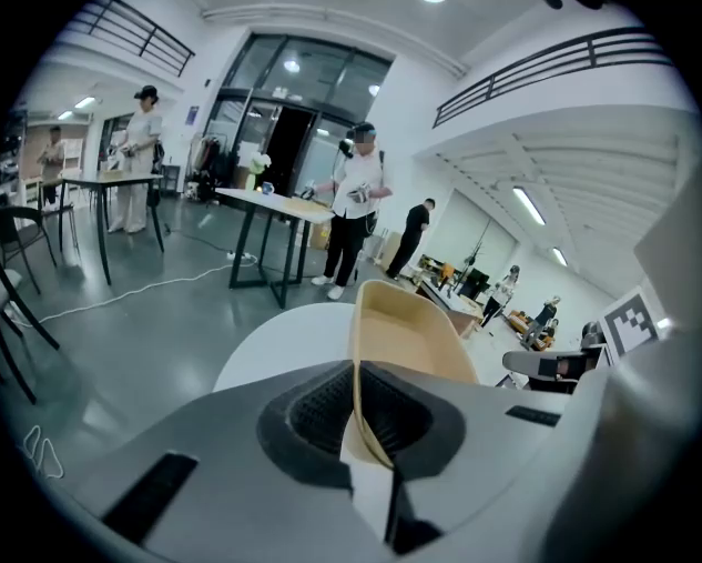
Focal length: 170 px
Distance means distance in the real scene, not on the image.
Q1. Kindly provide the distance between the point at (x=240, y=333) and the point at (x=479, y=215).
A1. approx 5258 mm

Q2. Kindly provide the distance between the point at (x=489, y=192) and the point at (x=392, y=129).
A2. approx 2729 mm

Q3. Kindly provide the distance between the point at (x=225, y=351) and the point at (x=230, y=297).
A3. approx 492 mm

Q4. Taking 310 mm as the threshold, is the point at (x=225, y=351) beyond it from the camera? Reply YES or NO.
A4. YES.

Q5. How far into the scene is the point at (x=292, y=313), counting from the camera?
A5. Around 306 mm.

